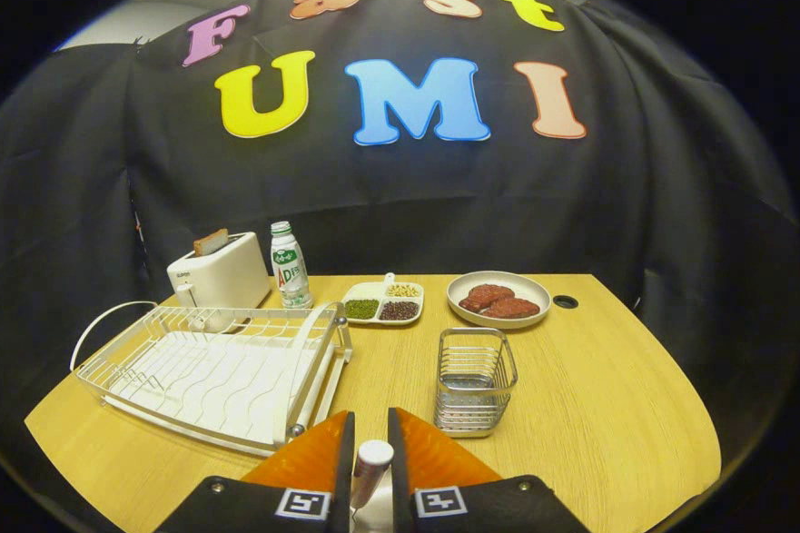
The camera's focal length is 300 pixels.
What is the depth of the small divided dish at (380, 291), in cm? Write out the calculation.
True span ≈ 15.9 cm
Edges: (342, 298), (423, 298)
Apparent span = 423 - 342 = 81 px
Depth = focal length × true span / apparent span = 300 × 15.9 / 81 = 58.9 cm
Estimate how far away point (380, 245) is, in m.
0.778
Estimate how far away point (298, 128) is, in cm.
63.9
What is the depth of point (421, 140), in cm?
63.4
